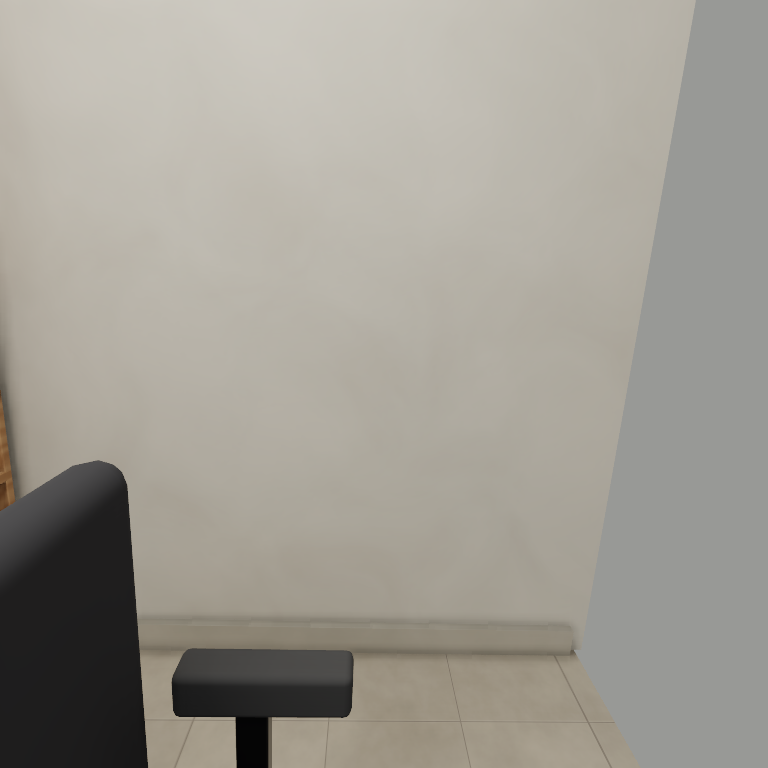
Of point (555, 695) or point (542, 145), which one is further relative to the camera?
point (555, 695)

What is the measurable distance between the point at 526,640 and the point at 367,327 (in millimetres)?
1102

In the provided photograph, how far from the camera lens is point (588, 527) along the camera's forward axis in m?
1.379

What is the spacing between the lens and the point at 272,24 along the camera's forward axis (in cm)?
105.5

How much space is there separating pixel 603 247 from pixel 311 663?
116.5cm

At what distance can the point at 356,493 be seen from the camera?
4.341 ft

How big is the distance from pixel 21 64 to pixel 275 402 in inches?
38.61

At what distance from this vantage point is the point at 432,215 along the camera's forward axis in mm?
1162

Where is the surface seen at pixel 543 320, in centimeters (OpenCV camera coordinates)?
(43.4, -17.3, 123.4)

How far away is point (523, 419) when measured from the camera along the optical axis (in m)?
1.294

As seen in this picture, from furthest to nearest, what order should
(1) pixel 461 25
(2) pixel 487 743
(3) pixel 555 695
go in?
(3) pixel 555 695
(2) pixel 487 743
(1) pixel 461 25

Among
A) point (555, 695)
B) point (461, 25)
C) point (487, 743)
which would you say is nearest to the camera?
point (461, 25)

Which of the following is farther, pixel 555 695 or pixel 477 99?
pixel 555 695

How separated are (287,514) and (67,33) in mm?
1301

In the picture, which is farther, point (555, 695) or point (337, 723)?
point (555, 695)

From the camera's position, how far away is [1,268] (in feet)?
3.764

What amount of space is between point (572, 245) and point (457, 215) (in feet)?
1.038

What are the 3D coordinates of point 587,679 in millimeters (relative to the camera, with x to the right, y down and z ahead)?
(613, 890, 1365)

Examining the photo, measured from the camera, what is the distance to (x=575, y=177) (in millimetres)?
1156

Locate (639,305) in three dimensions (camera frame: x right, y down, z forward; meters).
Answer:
(0.697, -0.214, 1.236)

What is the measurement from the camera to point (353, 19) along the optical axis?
41.70 inches

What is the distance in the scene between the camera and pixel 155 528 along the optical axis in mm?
1321

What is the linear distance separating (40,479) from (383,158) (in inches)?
50.42
